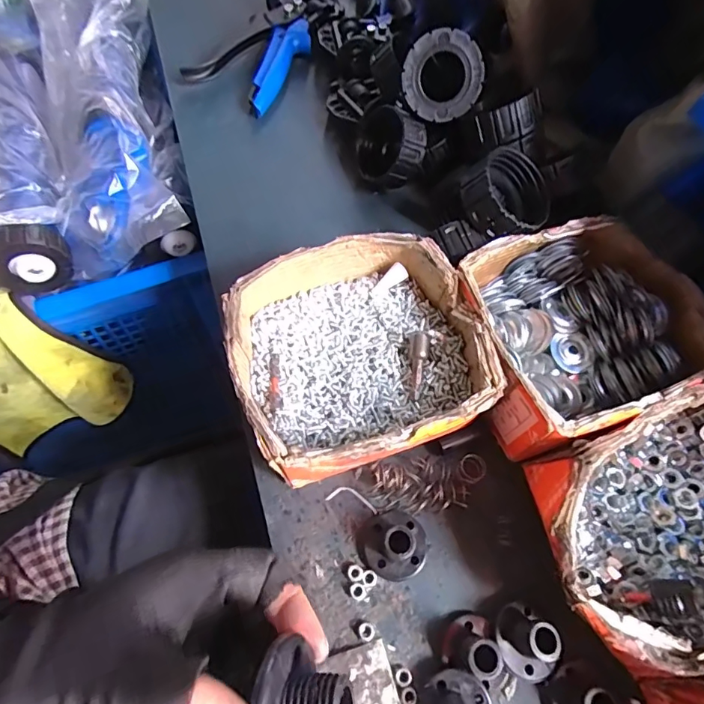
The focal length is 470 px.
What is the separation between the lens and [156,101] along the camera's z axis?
23.53 inches

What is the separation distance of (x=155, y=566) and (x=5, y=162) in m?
0.485

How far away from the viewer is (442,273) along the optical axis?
333 mm

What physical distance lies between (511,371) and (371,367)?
98mm

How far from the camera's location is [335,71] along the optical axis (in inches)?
19.92

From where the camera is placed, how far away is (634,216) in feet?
1.150

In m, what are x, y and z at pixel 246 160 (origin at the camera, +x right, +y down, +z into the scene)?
(-0.113, -0.206, 0.507)

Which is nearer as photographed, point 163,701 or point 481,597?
point 163,701

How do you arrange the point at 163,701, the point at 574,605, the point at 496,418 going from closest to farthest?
the point at 163,701 → the point at 574,605 → the point at 496,418

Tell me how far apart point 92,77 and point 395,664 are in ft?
2.127

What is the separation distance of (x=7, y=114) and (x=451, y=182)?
19.79 inches

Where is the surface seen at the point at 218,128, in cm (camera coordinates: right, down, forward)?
(-14.4, -24.1, 50.9)

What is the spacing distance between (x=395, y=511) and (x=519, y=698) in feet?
0.429

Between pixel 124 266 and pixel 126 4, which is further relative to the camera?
pixel 126 4

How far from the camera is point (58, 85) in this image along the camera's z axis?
1.900ft

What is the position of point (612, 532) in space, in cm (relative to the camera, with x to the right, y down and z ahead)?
(17.1, 11.8, 31.0)

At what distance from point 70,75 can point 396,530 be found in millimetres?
641

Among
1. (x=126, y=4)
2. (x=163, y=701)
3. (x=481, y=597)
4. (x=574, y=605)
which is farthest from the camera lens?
(x=126, y=4)

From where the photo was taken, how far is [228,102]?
1.671 feet

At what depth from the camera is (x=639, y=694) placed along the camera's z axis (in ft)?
0.923

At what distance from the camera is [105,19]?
1.891 ft

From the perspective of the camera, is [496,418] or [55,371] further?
[55,371]

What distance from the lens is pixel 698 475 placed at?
320mm
